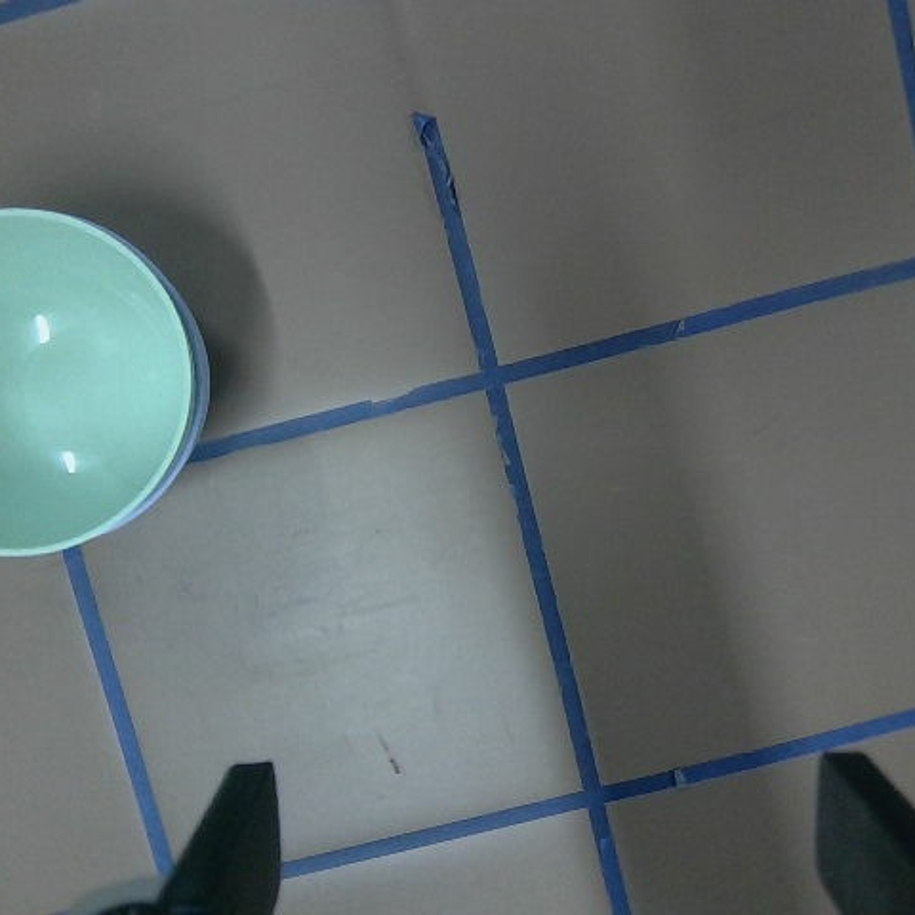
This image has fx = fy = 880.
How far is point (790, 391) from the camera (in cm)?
46.4
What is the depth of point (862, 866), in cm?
12.8
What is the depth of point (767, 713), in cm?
48.5
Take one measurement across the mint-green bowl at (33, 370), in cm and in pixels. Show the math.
Physical size ~ 15.0 cm
Edges: (32, 210), (32, 553)
Apparent size = 553 - 210 = 343 px
